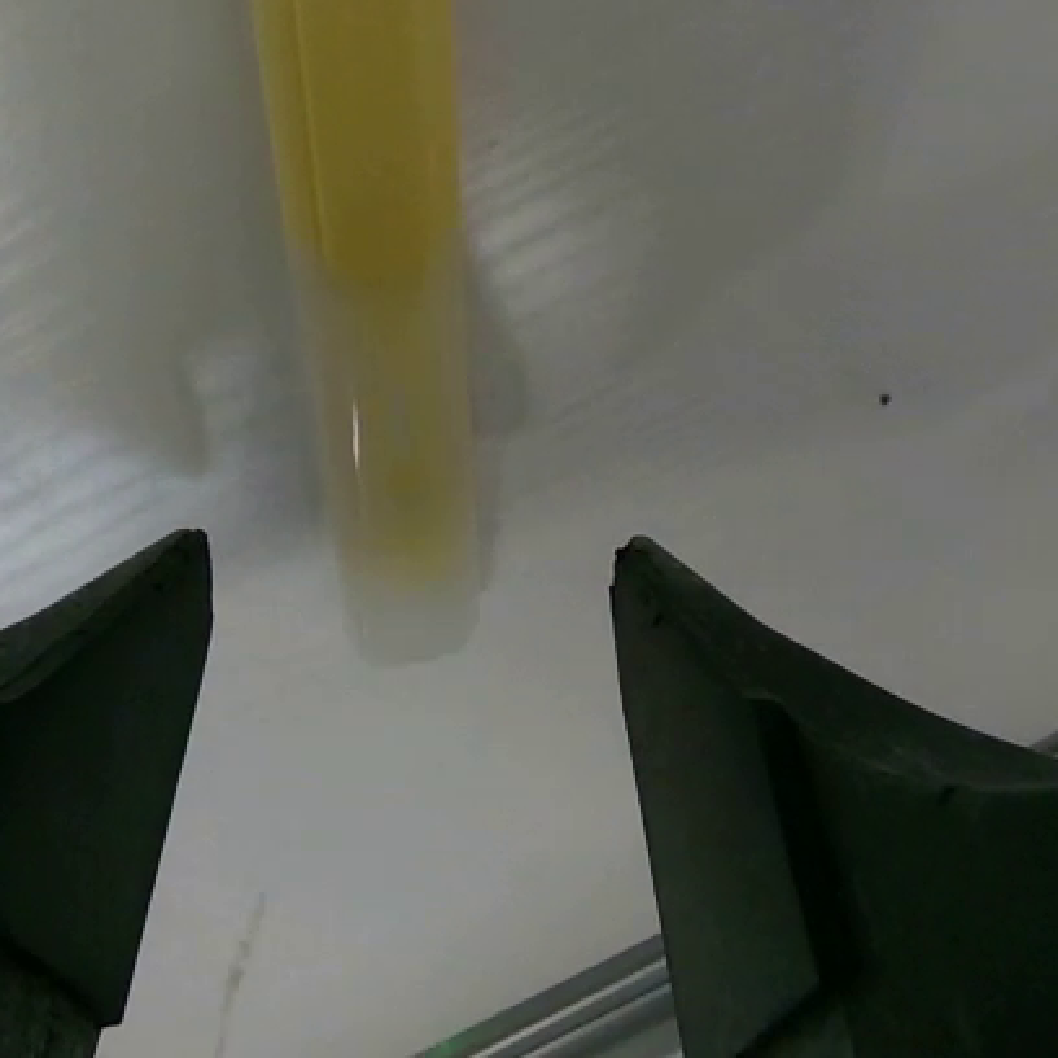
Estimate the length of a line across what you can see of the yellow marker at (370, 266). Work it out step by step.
True span ~ 2.4 cm
Endpoints: (293, 275), (466, 256)
Span in the image = sqrt((466 - 293)**2 + (275 - 256)**2) = 174 px
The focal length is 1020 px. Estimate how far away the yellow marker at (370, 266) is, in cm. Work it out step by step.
Distance from the camera = focal length * true span / span in the image = 1020 * 2.4 / 174 = 14.1 cm
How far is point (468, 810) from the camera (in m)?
0.215
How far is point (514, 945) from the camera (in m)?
0.247
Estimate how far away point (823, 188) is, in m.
0.156
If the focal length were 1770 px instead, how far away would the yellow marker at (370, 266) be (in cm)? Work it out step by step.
Distance from the camera = focal length * true span / span in the image = 1770 * 2.4 / 174 = 24.4 cm
